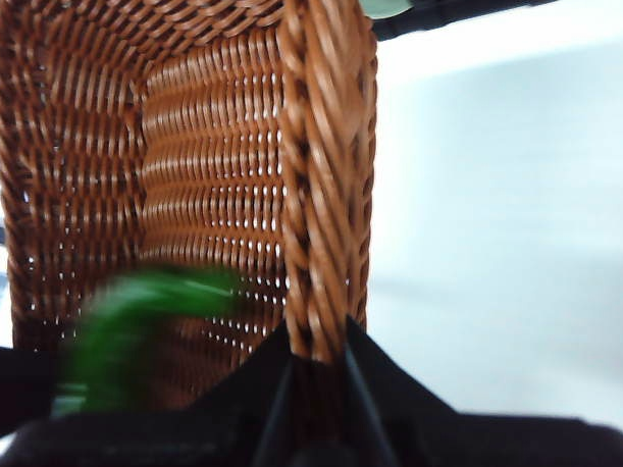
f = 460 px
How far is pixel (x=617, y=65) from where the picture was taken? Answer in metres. Maybe 0.323 m.
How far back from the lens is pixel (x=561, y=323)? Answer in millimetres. 287 mm, roughly.
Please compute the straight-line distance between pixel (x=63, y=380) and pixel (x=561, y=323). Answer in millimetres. Best guess: 283 mm.
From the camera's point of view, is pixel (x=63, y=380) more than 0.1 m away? Yes.
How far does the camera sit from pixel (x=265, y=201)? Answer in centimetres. Close to 19.9 cm.
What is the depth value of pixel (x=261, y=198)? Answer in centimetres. I'd say 20.1 cm.
